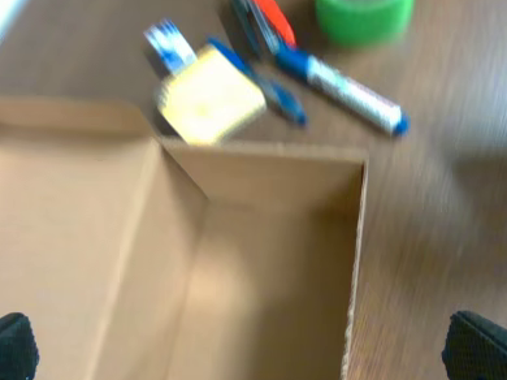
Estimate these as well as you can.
- Estimate the left/right move needed to align the gripper with the marker at [277, 94]. Report lengths in millimetres.
- 29mm right
- Please find the distance between the green tape roll and the gripper's fingertips. Report lengths in millimetres.
- 333mm
- Please report the left/right offset of the box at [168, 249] from the gripper. Report lengths in millimetres.
- 55mm left
